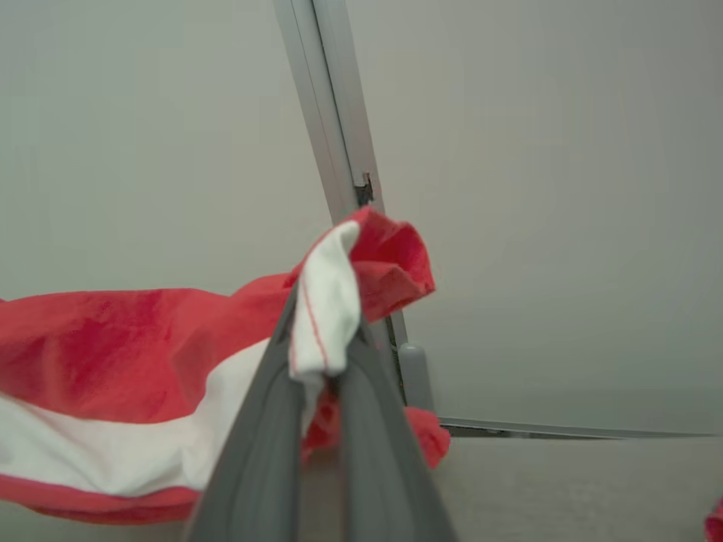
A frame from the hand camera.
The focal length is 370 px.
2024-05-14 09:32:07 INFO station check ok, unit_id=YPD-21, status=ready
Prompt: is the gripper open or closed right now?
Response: it's closed, pinching some cloth between its tips.

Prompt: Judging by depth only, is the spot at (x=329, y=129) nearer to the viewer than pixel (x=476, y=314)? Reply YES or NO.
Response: YES

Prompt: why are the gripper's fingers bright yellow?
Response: they're not yellow, they're dark grey.

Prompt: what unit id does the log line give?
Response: the unit id in the log is YPD-21.

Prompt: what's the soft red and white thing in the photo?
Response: it's a piece of fabric, maybe a garment.

